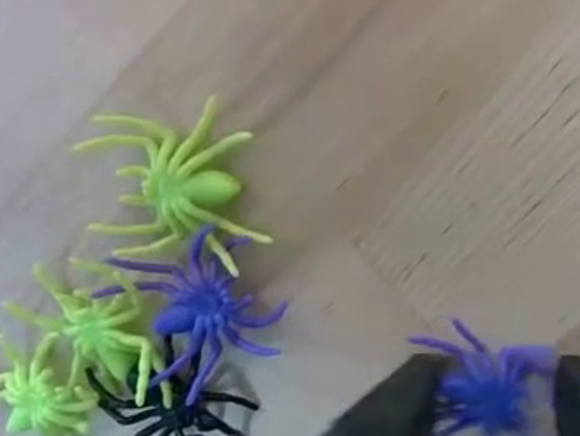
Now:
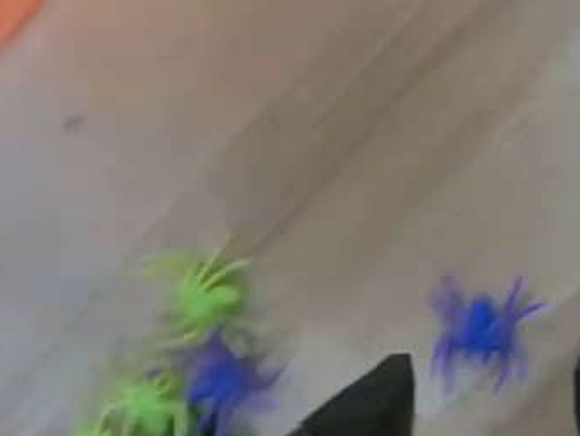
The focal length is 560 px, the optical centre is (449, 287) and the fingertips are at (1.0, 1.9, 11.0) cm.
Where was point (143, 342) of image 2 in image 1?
[97, 245]
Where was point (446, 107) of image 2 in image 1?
out of view
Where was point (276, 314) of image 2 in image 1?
[280, 221]
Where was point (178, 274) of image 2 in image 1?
[150, 148]
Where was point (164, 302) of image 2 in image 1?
[129, 187]
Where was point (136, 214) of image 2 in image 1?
[98, 53]
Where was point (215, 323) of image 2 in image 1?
[198, 226]
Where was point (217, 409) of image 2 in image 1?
[198, 350]
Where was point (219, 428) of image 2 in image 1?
[199, 375]
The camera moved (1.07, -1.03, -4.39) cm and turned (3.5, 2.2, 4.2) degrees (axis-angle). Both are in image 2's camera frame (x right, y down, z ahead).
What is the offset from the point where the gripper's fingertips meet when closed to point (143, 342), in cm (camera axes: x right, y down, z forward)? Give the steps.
In image 1: (97, 245)
Lens distortion: small
Corrected for the turn = (97, 245) rotated by (-3.5, -2.2, -4.2) degrees = (66, 306)
Disparity in x = 66 − 143 = -77 px
Pixels from centre = 66 − 449 = -383 px
Depth = (focal length × move right − pixels from centre × move ahead) ÷ disparity = (560 × 1.07 − (-383) × (-4.39)) ÷ (-77) = (599.2 − 1681.37) ÷ (-77) = -1082.17 ÷ (-77) = 14.1 cm
Right of the camera = (x − centre x) × depth ÷ focal length = (143 − 449) × 14.1 ÷ 560 = -7.7 cm
Down from the camera = (y − centre y) × depth ÷ focal length = (342 − 287) × 14.1 ÷ 560 = 1.4 cm
Offset = (right, down, depth) − fingertips = (-7.7, 1.4, 14.1) − (1.0, 1.9, 11.0) = (-8.7, -0.5, 3.1) cm
Between the fingers? no
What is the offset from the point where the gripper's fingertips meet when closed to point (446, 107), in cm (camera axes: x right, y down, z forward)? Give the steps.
In image 1: out of view, so can't triangulate
Depth by eye ≈ 13.1 cm
Right of the camera = (x − centre x) × depth ÷ focal length = (446 − 449) × 13.1 ÷ 560 = -0.1 cm
Down from the camera = (y − centre y) × depth ÷ focal length = (107 − 287) × 13.1 ÷ 560 = -4.2 cm
Offset = (right, down, depth) − fingertips = (-0.1, -4.2, 13.1) − (1.0, 1.9, 11.0) = (-1.1, -6.1, 2.1) cm
Between the fingers? no
